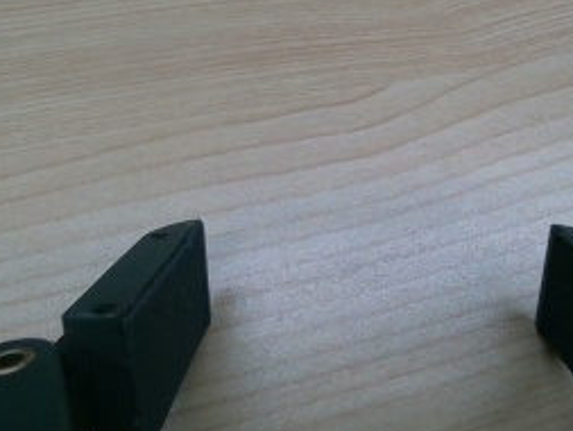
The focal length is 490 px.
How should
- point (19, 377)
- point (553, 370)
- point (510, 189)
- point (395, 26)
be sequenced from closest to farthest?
1. point (19, 377)
2. point (553, 370)
3. point (510, 189)
4. point (395, 26)

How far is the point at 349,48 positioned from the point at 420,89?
25 mm

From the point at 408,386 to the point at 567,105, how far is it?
0.091 meters

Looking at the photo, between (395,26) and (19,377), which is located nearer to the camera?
(19,377)

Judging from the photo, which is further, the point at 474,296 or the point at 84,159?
the point at 84,159

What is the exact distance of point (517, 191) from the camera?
11.9 cm

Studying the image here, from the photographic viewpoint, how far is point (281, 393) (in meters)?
0.099

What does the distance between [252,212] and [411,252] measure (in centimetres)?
3.9

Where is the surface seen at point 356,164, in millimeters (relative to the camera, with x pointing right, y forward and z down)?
(18, 126, -13)

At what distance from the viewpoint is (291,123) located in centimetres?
13.4

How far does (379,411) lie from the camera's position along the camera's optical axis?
96mm

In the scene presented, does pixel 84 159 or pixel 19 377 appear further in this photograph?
pixel 84 159

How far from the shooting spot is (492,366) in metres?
0.099

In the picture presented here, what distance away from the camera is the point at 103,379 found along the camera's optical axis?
0.215ft

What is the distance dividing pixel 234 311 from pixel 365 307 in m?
0.029

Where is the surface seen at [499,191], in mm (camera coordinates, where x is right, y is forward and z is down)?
(53, 119, -6)

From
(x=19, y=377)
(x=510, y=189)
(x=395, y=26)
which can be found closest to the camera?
(x=19, y=377)

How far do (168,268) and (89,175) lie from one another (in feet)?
0.213

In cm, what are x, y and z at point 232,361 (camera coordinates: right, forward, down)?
(-1.1, 10.4, 3.1)

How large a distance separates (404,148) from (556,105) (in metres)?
0.046

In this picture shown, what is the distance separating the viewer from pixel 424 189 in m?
0.121

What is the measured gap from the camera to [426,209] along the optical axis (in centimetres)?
11.8

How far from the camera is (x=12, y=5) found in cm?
16.4
